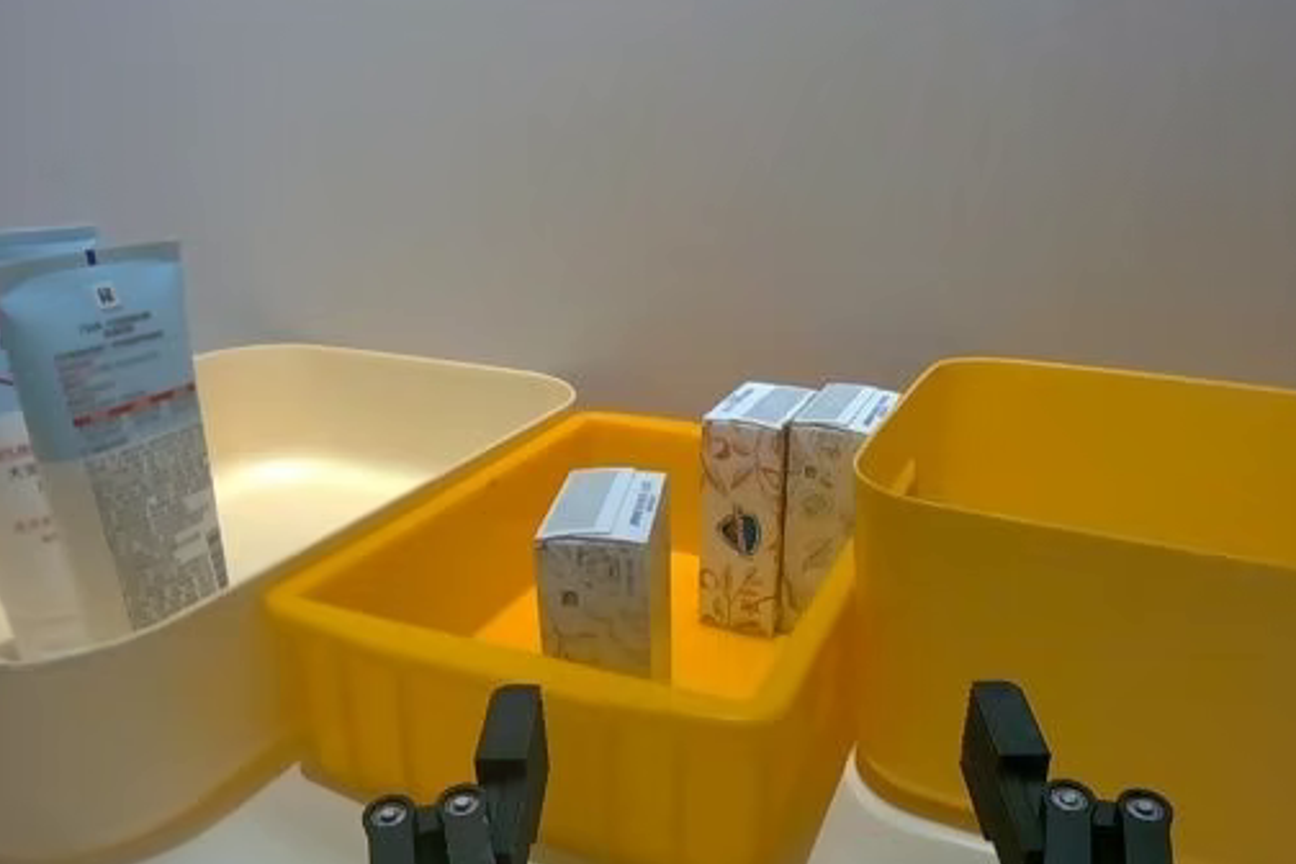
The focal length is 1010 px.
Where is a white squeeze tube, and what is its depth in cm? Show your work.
Pixel: (93, 322)
Edge pixels: (38, 456), (202, 425)
Apparent span = √((202 − 38)² + (456 − 425)²) = 167 px
True span ≈ 5.6 cm
Distance from the camera = focal length × true span ÷ apparent span = 1010 × 5.6 ÷ 167 = 33.9 cm
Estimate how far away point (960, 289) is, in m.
0.469
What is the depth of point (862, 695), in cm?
35.3
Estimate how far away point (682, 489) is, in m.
0.521
